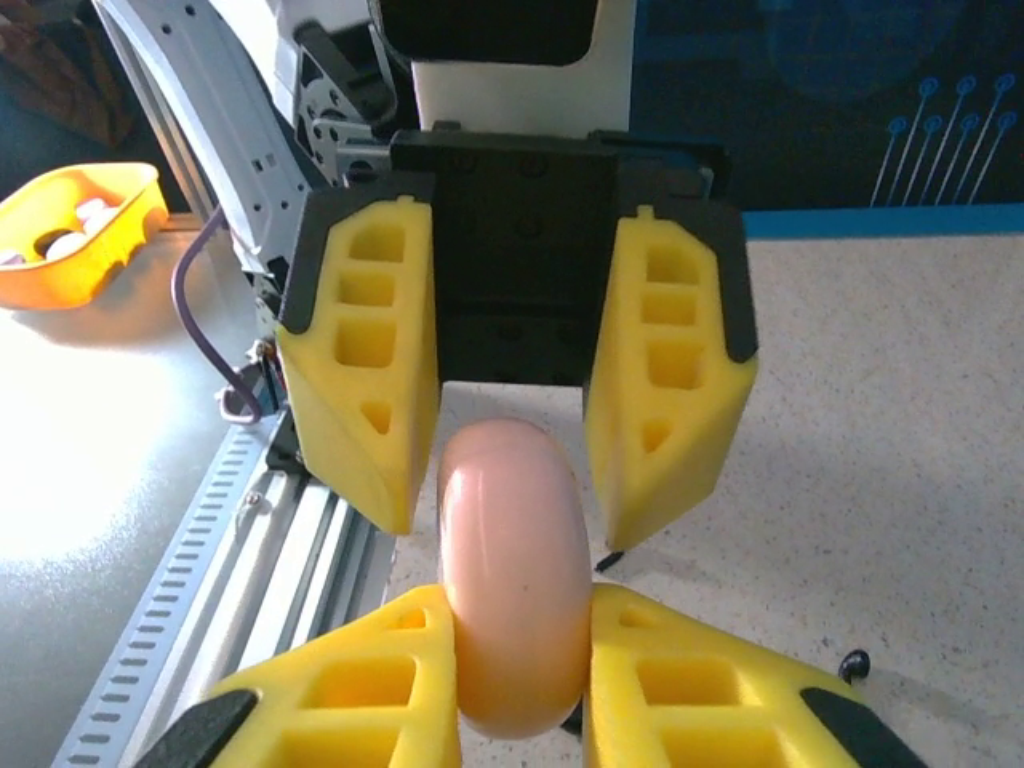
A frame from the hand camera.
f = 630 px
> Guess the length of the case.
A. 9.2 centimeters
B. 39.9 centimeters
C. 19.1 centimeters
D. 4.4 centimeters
D
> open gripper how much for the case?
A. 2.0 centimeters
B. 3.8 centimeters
A
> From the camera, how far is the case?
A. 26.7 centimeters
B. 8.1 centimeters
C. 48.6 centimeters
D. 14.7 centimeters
B
